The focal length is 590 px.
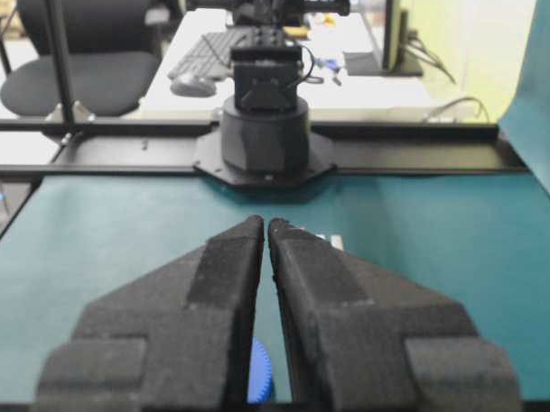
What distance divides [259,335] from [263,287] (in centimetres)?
6.7

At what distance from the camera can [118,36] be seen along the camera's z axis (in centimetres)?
214.7

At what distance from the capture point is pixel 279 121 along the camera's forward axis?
74.1 centimetres

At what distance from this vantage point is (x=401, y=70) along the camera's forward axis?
1.270 m

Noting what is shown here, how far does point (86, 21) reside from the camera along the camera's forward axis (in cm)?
209.2

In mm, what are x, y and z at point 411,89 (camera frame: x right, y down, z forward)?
(275, -235, 1191)

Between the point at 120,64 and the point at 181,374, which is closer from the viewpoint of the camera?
the point at 181,374

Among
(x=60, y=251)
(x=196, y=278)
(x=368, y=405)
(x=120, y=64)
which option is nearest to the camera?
(x=368, y=405)

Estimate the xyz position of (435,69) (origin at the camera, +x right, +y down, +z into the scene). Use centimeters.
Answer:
(35.8, -30.4, 131.7)

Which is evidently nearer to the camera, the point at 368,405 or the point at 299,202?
the point at 368,405

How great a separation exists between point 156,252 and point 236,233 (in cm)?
52.8

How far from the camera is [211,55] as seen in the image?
53.08 inches

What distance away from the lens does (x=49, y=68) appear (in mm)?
2071

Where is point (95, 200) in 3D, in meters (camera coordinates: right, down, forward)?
(-0.231, -0.007, 0.754)

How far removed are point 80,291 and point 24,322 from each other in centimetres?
6.2

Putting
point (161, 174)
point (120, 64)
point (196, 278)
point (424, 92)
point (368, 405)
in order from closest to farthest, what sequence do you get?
1. point (368, 405)
2. point (196, 278)
3. point (161, 174)
4. point (424, 92)
5. point (120, 64)

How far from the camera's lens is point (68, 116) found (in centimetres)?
93.5

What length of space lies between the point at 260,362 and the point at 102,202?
1.247ft

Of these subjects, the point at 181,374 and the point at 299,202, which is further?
the point at 299,202

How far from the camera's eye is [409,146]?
2.992ft

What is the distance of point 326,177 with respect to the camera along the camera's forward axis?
2.666ft

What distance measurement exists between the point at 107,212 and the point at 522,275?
486 millimetres

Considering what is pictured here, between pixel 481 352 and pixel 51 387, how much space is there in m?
0.058
